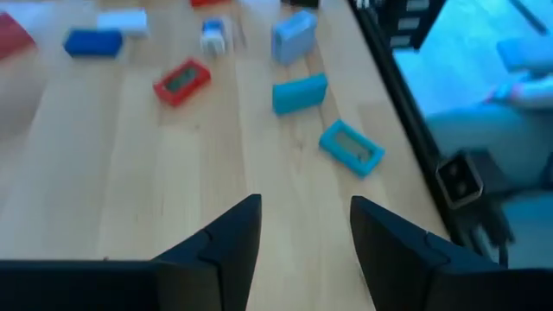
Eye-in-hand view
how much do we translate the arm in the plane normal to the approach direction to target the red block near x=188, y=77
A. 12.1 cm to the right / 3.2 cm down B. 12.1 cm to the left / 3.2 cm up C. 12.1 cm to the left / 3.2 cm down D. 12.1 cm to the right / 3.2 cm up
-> B
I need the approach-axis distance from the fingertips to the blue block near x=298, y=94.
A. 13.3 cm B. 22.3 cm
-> B
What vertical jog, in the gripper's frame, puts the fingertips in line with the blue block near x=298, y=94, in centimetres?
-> 1.5 cm up
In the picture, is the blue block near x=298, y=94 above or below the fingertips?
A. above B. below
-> A
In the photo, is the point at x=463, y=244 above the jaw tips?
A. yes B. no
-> B
